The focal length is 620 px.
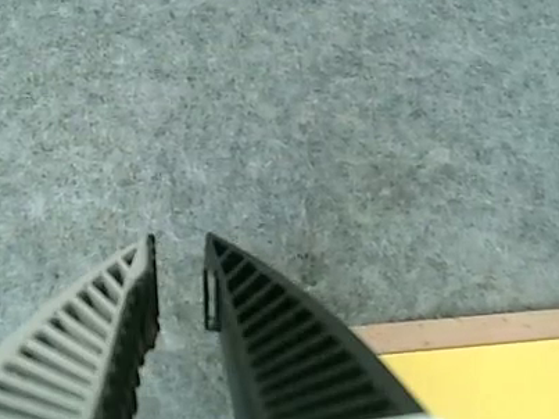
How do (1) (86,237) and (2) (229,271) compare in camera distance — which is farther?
(1) (86,237)

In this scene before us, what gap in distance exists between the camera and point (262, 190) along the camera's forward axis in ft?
0.767

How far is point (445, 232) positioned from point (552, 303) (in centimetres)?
4.6

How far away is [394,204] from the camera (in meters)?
0.244

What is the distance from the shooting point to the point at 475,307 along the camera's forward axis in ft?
0.775

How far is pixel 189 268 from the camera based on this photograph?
21.6 centimetres

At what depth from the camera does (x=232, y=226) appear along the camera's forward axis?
22.6cm

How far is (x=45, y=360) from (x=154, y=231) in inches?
4.97

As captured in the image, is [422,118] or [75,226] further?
[422,118]

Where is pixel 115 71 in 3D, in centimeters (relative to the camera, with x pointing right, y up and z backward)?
(-6.4, 5.4, -24.0)

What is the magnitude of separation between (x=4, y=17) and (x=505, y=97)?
211mm

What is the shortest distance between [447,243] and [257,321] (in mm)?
153

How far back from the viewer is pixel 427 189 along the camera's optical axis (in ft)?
0.821

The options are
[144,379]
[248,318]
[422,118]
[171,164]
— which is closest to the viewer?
[248,318]

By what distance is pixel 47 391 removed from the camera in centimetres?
8.7

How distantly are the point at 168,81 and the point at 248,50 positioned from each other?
0.037 metres

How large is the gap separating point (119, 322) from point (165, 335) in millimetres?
107

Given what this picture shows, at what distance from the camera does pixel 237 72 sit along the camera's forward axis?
0.251 m

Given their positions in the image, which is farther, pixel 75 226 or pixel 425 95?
pixel 425 95

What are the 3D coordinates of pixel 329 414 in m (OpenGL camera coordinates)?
(0.007, -0.027, -0.086)

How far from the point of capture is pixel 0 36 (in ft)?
0.767

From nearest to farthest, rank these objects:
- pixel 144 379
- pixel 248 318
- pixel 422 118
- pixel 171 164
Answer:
pixel 248 318
pixel 144 379
pixel 171 164
pixel 422 118

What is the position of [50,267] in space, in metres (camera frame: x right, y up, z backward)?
(-0.077, -0.019, -0.206)
